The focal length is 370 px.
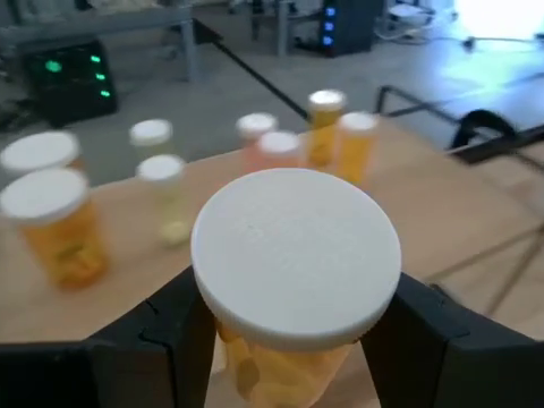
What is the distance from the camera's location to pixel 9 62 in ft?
8.860

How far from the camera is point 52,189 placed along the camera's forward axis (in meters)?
0.198

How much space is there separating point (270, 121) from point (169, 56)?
3.117 meters

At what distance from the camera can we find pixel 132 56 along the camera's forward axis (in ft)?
9.510

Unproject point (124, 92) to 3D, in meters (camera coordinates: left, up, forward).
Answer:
(1.116, 0.840, 2.691)

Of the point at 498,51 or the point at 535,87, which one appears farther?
the point at 498,51

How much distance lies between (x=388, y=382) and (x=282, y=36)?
3540 mm

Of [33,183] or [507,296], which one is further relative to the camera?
[507,296]

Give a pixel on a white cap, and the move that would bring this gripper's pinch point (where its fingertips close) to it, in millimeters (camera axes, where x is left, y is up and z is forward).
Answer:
[295, 272], offset (-2, 7, -37)

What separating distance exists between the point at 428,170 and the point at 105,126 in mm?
2362

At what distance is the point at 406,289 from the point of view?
3.19 inches

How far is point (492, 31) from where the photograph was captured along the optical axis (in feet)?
12.350

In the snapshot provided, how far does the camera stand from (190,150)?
6.956 feet

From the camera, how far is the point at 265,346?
2.72 inches

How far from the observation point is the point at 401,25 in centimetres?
383.8

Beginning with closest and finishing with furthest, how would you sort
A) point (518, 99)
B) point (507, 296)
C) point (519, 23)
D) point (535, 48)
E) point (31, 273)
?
1. point (31, 273)
2. point (507, 296)
3. point (518, 99)
4. point (535, 48)
5. point (519, 23)

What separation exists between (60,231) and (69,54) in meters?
2.480

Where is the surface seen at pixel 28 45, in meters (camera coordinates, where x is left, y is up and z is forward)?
(1.482, 0.964, 2.127)
